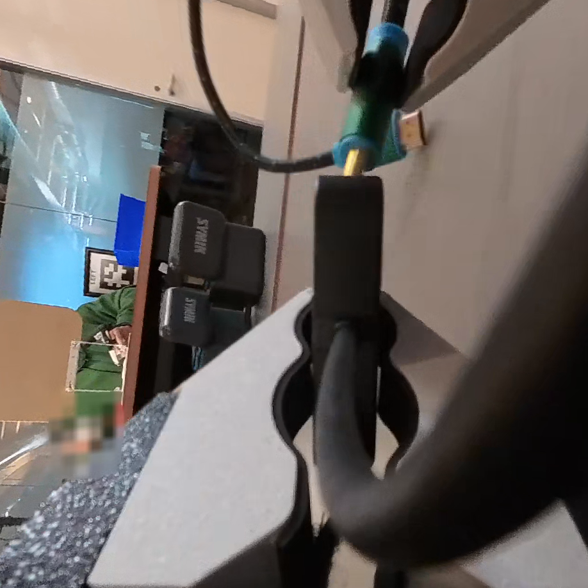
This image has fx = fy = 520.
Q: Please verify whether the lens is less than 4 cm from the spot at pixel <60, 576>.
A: No
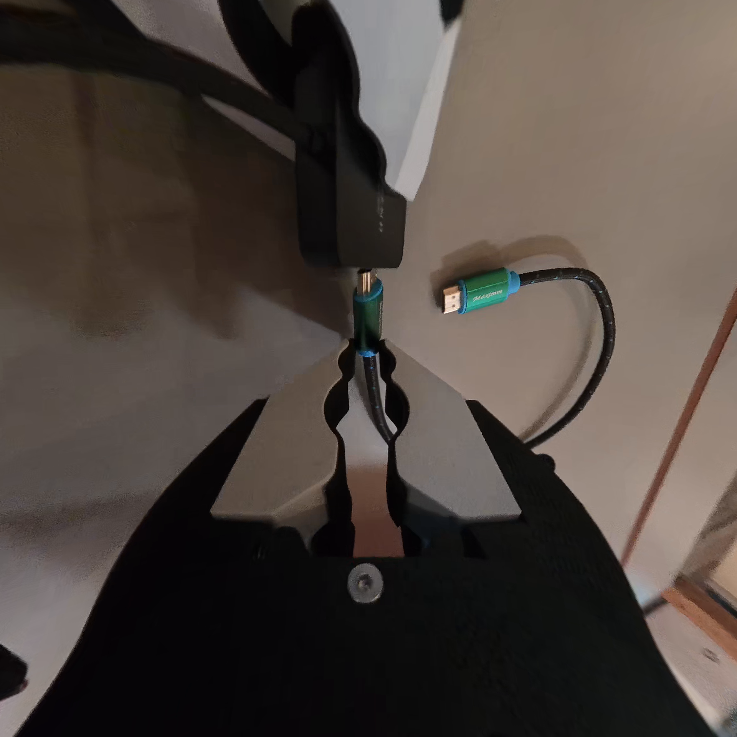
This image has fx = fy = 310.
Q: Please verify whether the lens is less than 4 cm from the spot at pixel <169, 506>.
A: No
